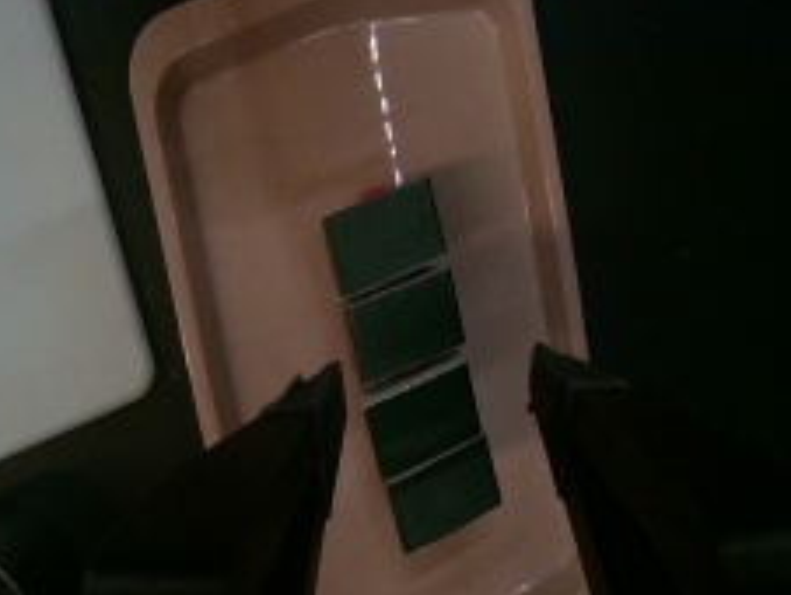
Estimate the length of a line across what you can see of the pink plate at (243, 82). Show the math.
Physical span ≈ 15.6 cm
Edges: (191, 375), (579, 298)
Apparent span = √((579 - 191)² + (375 - 298)²) = 396 px
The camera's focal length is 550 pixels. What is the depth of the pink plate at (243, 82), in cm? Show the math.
Distance from the camera = focal length × physical span / apparent span = 550 × 15.6 / 396 = 21.7 cm
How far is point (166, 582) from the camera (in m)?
0.071
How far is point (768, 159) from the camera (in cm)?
25.2
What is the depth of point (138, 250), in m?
0.205
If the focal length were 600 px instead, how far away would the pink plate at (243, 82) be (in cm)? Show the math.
Distance from the camera = focal length × physical span / apparent span = 600 × 15.6 / 396 = 23.6 cm
